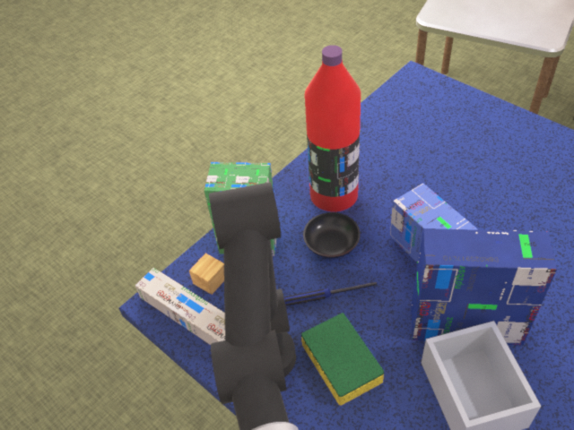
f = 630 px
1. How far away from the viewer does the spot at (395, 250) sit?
41.9in
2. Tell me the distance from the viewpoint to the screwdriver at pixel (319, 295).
39.4in
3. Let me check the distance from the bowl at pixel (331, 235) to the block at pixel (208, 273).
8.9in
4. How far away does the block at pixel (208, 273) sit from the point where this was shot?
39.8in
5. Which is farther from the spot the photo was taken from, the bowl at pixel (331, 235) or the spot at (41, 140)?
The spot at (41, 140)
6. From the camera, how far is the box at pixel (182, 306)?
38.4in
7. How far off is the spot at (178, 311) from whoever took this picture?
38.2in
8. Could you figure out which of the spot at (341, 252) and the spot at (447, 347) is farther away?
The spot at (341, 252)
